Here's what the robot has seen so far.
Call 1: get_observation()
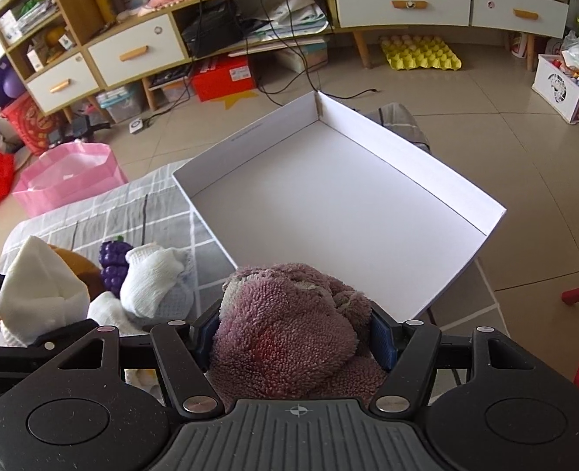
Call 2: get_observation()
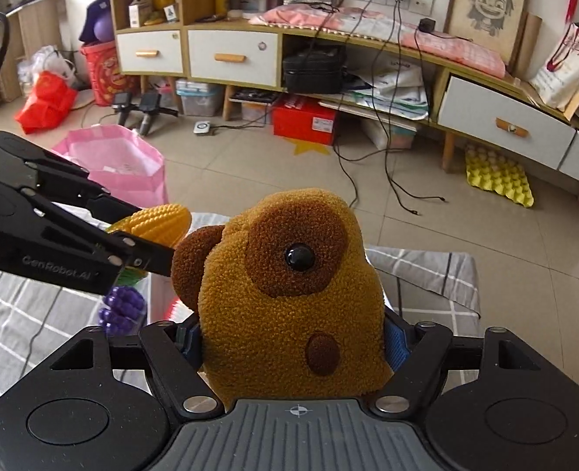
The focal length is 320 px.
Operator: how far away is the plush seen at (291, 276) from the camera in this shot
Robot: 11 cm
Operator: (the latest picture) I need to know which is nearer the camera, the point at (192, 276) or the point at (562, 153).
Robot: the point at (192, 276)
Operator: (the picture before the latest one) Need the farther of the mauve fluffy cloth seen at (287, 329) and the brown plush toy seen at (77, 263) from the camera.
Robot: the brown plush toy
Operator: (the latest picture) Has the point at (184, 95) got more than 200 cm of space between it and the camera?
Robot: nope
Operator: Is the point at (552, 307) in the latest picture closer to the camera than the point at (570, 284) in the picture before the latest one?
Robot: nope
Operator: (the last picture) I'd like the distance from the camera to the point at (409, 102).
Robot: 89 cm
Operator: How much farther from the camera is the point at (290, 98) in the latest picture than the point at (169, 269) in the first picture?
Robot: 84 cm
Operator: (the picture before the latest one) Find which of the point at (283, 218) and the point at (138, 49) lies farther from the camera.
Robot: the point at (138, 49)
